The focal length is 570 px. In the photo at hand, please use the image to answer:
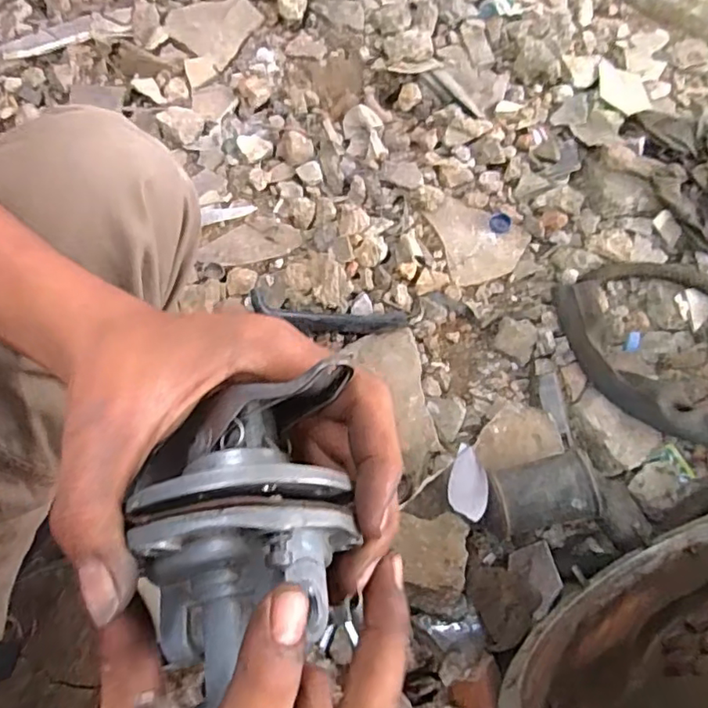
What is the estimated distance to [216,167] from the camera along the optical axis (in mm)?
824

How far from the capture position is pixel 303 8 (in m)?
0.917

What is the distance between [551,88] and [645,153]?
183 millimetres

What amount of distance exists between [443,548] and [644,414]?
289 millimetres

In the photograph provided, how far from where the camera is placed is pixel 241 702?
136 mm

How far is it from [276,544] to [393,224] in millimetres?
717

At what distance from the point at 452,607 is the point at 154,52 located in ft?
2.848

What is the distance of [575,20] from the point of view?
96.6 cm

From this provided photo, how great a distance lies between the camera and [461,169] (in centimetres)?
85.6

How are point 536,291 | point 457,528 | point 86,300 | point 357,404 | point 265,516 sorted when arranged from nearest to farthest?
point 265,516
point 357,404
point 86,300
point 457,528
point 536,291

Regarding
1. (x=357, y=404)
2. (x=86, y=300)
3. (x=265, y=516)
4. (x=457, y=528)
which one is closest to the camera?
(x=265, y=516)

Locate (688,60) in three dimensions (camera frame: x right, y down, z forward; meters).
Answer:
(0.546, -0.480, 0.955)

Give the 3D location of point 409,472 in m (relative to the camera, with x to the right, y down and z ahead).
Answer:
(0.066, 0.142, 0.686)

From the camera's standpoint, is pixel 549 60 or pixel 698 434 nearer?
pixel 698 434

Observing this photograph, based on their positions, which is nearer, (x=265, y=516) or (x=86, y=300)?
(x=265, y=516)

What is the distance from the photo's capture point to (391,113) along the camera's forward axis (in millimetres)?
896

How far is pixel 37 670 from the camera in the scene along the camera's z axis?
0.522 metres

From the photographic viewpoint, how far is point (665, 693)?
15.59 inches

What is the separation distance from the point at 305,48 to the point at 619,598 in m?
0.868

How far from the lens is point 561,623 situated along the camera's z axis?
1.856ft

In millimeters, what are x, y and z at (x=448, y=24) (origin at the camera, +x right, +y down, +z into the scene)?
(156, -544, 953)

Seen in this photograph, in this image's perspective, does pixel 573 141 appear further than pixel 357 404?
Yes

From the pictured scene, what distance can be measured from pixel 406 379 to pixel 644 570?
326 millimetres
